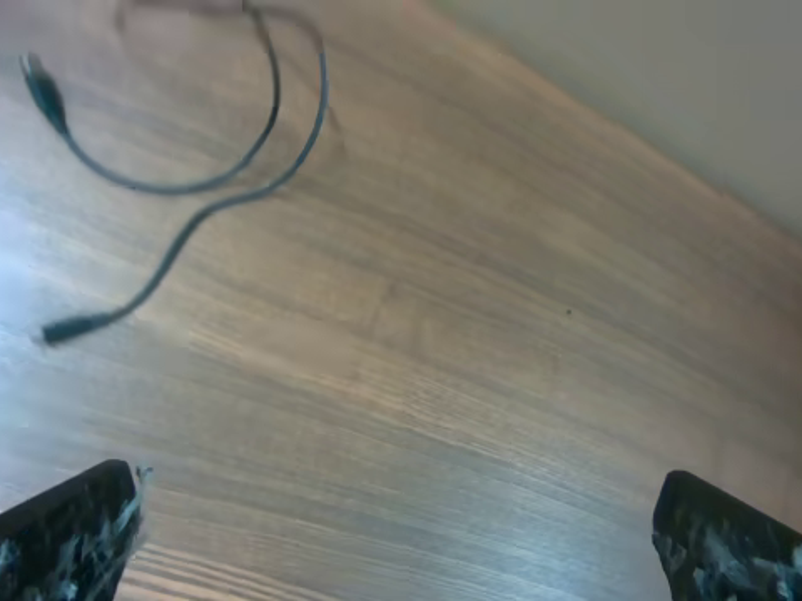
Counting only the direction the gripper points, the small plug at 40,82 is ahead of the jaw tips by 0.31 metres.
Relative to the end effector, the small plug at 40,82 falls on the left.
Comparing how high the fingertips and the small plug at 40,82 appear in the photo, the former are lower.
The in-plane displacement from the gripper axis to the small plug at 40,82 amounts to 0.24 metres to the left and 0.05 metres up.
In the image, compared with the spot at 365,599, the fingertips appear higher.
